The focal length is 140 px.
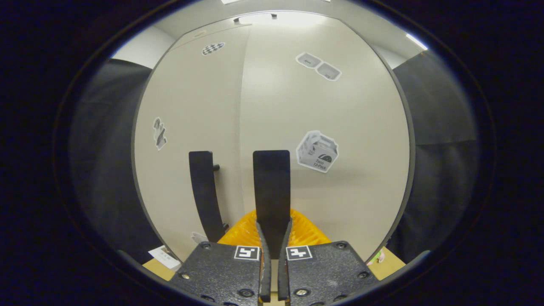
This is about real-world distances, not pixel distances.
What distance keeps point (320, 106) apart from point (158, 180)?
0.278 meters

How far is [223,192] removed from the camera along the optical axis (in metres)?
0.164

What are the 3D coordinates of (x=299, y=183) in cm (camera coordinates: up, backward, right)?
(-3.8, -14.5, 3.1)

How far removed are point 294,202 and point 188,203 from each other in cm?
16.0

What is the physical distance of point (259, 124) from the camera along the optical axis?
0.487 ft

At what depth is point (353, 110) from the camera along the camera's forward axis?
136mm

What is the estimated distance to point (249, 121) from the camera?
0.150 m

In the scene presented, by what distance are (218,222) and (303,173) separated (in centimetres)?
12.0

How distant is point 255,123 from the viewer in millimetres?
149

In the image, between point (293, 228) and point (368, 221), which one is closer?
point (293, 228)

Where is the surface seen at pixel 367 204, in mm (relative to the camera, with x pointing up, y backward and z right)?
(-78, -137, 127)

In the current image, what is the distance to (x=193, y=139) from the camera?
164 mm

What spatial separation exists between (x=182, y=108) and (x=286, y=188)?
193mm

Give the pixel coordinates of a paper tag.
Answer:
(164, 255)

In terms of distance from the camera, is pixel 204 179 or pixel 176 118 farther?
pixel 176 118

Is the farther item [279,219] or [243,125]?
[243,125]

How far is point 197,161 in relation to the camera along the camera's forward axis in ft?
0.425

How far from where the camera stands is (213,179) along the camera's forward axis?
5.16 inches
